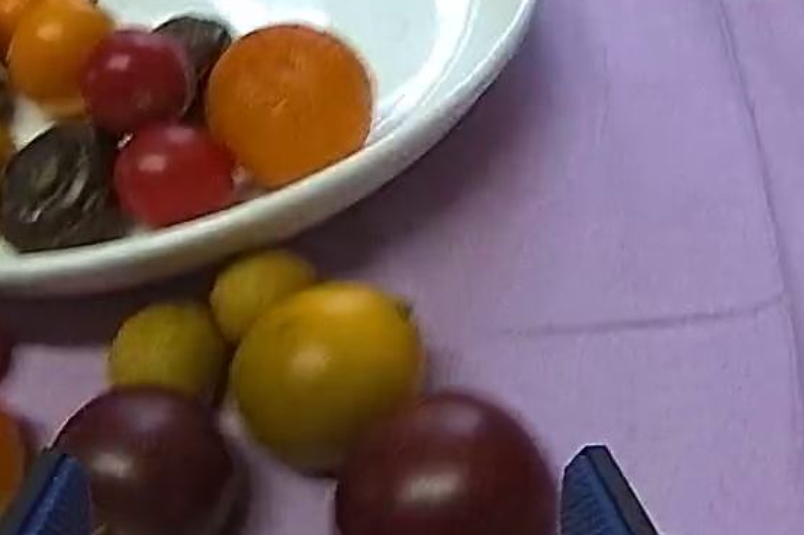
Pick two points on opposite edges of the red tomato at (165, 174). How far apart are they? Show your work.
Physical span ~ 3.1 cm
Edge pixels: (114, 187), (232, 158)
Apparent span = sqrt((232 - 114)**2 + (187 - 158)**2) = 122 px
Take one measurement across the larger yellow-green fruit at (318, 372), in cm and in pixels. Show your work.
Physical span ~ 4.1 cm
Edge pixels: (249, 434), (398, 302)
Apparent span = sqrt((398 - 249)**2 + (434 - 302)**2) = 199 px
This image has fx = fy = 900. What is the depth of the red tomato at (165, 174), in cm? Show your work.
Depth = focal length * physical span / apparent span = 900 * 3.1 / 122 = 22.9 cm
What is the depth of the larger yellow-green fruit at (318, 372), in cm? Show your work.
Depth = focal length * physical span / apparent span = 900 * 4.1 / 199 = 18.5 cm
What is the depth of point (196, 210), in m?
0.22
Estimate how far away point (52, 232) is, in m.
0.22
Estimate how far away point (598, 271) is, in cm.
21.1
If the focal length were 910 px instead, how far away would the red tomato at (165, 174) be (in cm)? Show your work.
Depth = focal length * physical span / apparent span = 910 * 3.1 / 122 = 23.1 cm
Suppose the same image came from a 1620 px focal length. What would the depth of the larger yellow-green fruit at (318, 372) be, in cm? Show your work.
Depth = focal length * physical span / apparent span = 1620 * 4.1 / 199 = 33.4 cm
